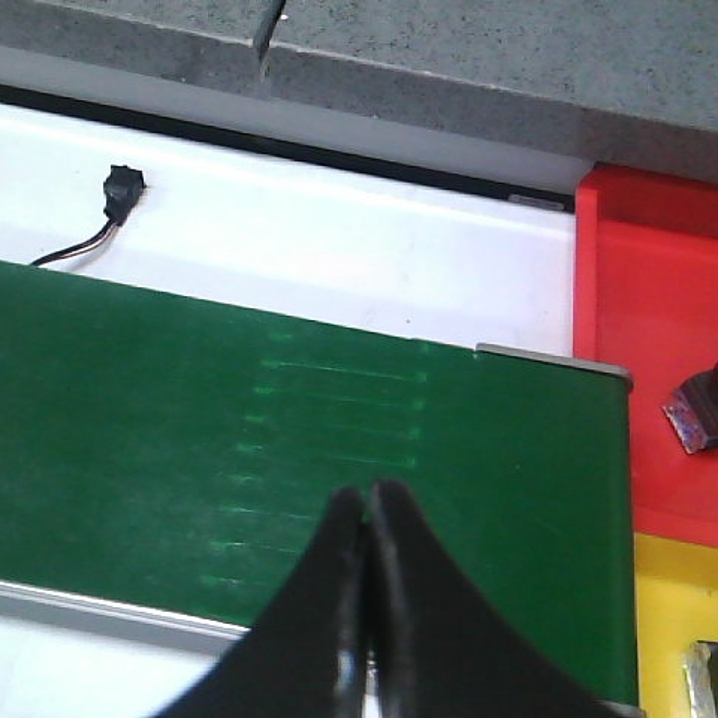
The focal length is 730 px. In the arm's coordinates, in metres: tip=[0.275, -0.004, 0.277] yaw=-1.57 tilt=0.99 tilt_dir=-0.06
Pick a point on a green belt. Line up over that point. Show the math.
Green belt: at (186, 403)
Going straight down, the gripper lands: below the image
Gap right in the image ≈ -0.069 m
Gap up in the image ≈ 0.133 m
Image right, in the arm's axes = (cos(yaw), sin(yaw)) = (cos(-1.57), sin(-1.57)) = (0.001, -1.000)
Image up, in the arm's axes = (-sin(yaw), cos(yaw)) = (1.000, 0.001)
Move = gap right × image right + gap up × image up = -0.069 × (0.001, -1.000) + 0.133 × (1.000, 0.001) = (0.133, 0.069) m
New position = tip + move = (0.275, -0.004) + (0.133, 0.069) = (0.408, 0.065) m
Length of the move = √(0.133² + 0.069²) = 0.150 m
Already lined up (within 0.02 m)? 0.150 ≥ 0.02, so no
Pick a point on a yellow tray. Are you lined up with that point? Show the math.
Yellow tray: at (660, 599)
Going straight down, the gripper lands: below the image
Gap right in the image ≈ 0.167 m
Gap up in the image ≈ 0.072 m
Image right, in the arm's axes = (cos(yaw), sin(yaw)) = (cos(-1.57), sin(-1.57)) = (0.001, -1.000)
Image up, in the arm's axes = (-sin(yaw), cos(yaw)) = (1.000, 0.001)
Move = gap right × image right + gap up × image up = 0.167 × (0.001, -1.000) + 0.072 × (1.000, 0.001) = (0.072, -0.167) m
New position = tip + move = (0.275, -0.004) + (0.072, -0.167) = (0.347, -0.171) m
Length of the move = √(0.072² + (-0.167)²) = 0.182 m
Lined up (within 0.02 m)? 0.182 ≥ 0.02, so no
